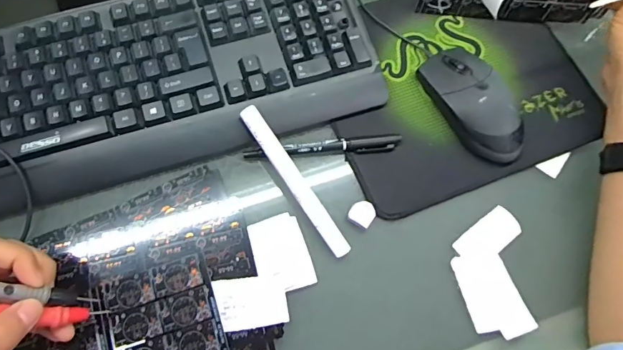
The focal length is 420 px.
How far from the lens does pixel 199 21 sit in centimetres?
35.9

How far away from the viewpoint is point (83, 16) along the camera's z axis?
0.337m

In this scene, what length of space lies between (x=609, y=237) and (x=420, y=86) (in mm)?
188

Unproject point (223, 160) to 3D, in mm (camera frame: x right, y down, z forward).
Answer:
(-78, -13, 365)

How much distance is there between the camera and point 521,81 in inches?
16.92

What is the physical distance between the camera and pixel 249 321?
0.321 meters

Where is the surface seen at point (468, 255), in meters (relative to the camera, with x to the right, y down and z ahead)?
(0.127, 0.065, 0.378)

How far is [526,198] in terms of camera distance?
1.309ft

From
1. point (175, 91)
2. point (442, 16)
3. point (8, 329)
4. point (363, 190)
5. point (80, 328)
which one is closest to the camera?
point (8, 329)

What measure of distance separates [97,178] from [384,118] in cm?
26.1

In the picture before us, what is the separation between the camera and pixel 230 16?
0.364m

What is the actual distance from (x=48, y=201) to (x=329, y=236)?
0.771 feet

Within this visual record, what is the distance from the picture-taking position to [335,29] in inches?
15.00

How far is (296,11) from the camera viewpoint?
0.375 metres

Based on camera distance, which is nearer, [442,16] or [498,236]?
[498,236]

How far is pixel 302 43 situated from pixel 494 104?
0.172 metres

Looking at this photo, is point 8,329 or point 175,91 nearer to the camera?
point 8,329

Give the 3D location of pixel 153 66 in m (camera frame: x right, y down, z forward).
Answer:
(-0.136, -0.093, 0.342)

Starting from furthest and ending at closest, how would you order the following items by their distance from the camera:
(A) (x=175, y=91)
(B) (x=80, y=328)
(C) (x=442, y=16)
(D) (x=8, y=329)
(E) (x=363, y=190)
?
1. (C) (x=442, y=16)
2. (E) (x=363, y=190)
3. (A) (x=175, y=91)
4. (B) (x=80, y=328)
5. (D) (x=8, y=329)

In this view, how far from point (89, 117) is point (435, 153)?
0.301m

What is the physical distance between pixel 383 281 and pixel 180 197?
181 millimetres

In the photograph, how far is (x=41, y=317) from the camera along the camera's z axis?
252 mm

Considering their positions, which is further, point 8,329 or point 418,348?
point 418,348
